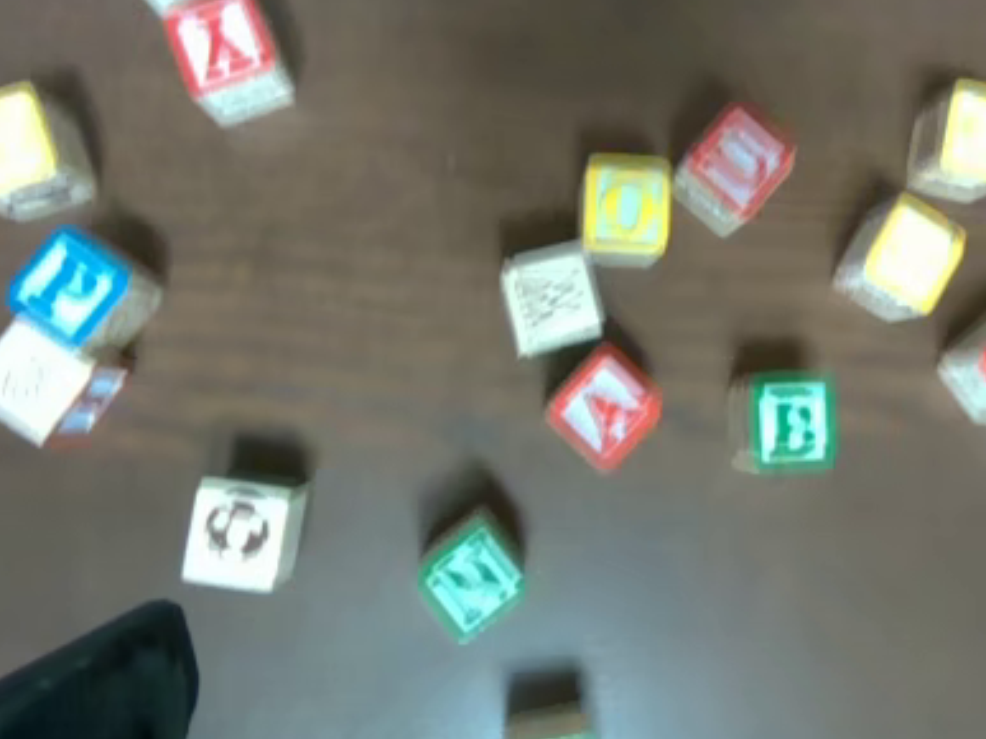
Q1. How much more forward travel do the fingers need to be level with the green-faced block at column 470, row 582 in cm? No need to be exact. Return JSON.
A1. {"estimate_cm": 15}

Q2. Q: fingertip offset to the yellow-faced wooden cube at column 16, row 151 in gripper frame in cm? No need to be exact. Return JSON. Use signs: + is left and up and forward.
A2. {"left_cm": 19, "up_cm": 1, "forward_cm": 20}

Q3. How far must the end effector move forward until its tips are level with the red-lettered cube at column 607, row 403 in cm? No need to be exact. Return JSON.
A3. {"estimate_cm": 18}

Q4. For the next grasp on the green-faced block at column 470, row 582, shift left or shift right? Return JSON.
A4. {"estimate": "left"}

